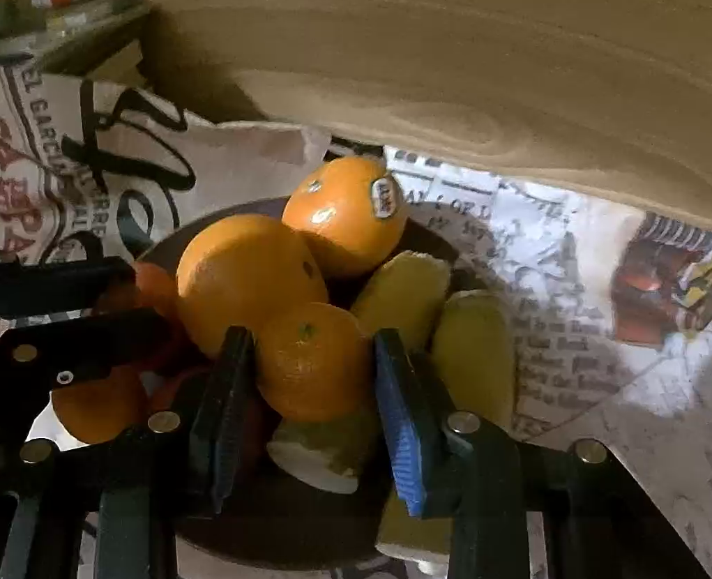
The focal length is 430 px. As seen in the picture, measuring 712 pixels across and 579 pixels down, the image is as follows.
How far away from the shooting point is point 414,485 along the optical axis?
2.90 inches

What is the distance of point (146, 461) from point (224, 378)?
0.03 meters

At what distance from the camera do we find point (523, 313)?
0.22 m

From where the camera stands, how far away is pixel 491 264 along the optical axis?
242 mm

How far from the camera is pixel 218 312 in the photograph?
0.14m

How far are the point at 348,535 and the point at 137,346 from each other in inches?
3.80

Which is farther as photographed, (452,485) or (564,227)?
(564,227)

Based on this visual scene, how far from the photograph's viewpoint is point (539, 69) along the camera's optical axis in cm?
18.7

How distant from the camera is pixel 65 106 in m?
0.18

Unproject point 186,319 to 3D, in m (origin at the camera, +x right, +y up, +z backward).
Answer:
(-0.061, -0.012, -0.149)

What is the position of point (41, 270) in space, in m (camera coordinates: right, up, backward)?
(-0.106, 0.003, -0.118)

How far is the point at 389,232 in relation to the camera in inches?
7.49

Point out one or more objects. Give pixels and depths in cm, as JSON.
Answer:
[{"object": "bowl", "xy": [293, 536], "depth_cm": 13.6}, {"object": "stickered orange", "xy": [346, 215], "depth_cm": 18.4}]

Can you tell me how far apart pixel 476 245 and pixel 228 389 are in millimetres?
194

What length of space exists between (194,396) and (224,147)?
0.18 meters

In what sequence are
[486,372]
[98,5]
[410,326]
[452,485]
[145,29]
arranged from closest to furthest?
[452,485] → [486,372] → [410,326] → [98,5] → [145,29]

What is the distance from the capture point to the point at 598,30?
0.16 meters

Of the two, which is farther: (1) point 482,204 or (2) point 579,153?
(1) point 482,204
